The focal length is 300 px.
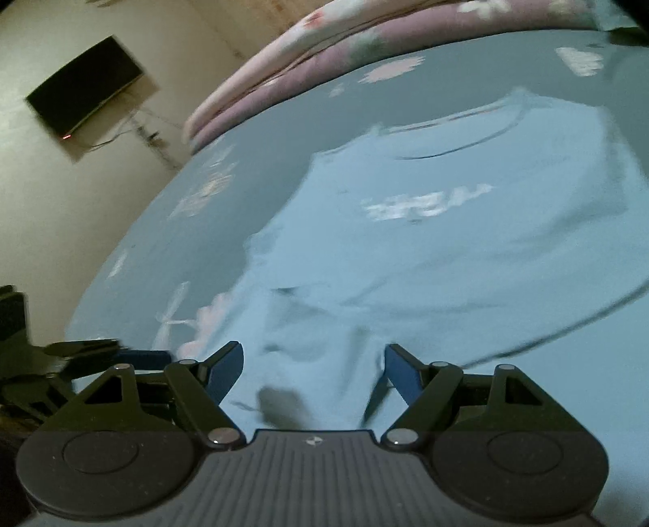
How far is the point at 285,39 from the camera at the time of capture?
682 millimetres

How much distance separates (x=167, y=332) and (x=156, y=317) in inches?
2.46

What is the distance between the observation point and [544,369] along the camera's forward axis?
0.110 metres

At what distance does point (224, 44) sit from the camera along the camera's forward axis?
73.05 inches

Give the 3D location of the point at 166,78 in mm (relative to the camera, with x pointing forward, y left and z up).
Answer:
(1565, 1030, 1380)

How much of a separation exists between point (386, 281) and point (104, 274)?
41.05 inches

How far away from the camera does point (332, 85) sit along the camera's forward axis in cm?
65.0

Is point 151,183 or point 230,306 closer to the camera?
point 230,306

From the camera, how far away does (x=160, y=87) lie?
1550 millimetres

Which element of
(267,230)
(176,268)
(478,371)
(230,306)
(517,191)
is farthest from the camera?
(176,268)

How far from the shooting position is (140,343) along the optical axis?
14.75 inches

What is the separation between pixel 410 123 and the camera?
0.324 m

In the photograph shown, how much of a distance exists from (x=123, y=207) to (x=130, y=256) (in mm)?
1018

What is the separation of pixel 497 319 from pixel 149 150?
200.5 cm

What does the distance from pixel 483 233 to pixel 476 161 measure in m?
0.087

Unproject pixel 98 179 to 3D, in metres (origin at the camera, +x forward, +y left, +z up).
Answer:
(1.357, 1.261, 0.572)

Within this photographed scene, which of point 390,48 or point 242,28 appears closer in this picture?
point 390,48

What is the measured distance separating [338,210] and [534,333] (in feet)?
0.702

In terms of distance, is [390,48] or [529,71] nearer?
[529,71]

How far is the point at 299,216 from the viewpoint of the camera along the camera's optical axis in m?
0.326

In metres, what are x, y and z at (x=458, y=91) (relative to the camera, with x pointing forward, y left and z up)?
(0.313, -0.192, 0.249)

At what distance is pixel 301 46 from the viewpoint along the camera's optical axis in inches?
26.55

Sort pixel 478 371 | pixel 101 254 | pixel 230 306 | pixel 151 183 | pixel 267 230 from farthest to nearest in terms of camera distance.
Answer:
pixel 151 183
pixel 101 254
pixel 267 230
pixel 230 306
pixel 478 371
